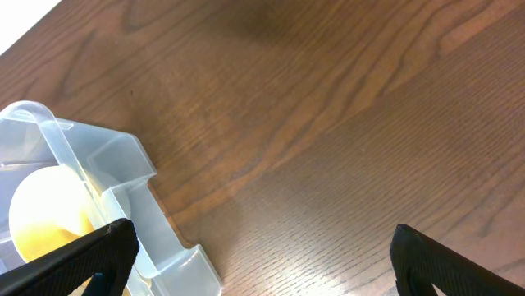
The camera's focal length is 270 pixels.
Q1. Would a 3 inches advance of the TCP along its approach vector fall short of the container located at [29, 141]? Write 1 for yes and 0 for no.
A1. 1

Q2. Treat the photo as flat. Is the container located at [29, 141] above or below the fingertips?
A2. above

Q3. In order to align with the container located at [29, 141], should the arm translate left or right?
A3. left

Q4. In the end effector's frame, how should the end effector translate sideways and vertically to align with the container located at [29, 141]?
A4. 8.7 inches to the left; 1.1 inches down

